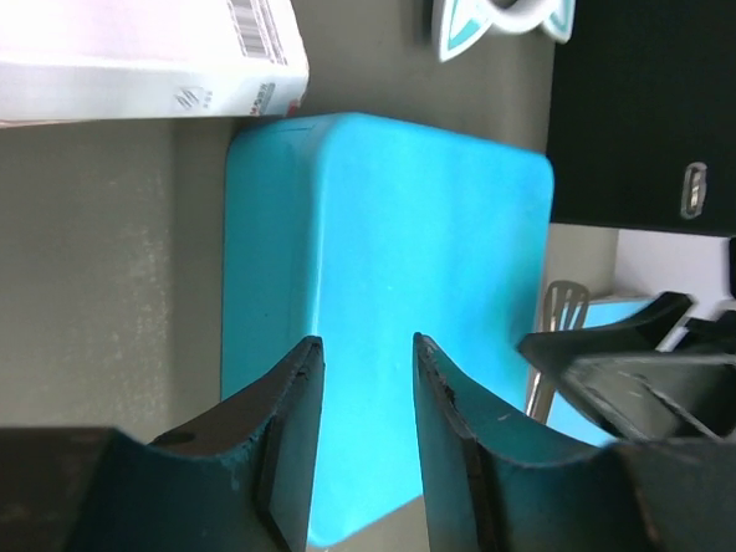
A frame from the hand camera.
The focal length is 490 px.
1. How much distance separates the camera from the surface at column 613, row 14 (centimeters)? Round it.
39
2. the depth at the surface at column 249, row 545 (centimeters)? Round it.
7
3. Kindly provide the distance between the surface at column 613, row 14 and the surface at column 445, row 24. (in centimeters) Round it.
20
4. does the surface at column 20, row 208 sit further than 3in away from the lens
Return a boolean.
True
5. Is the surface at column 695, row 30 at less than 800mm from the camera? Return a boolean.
True
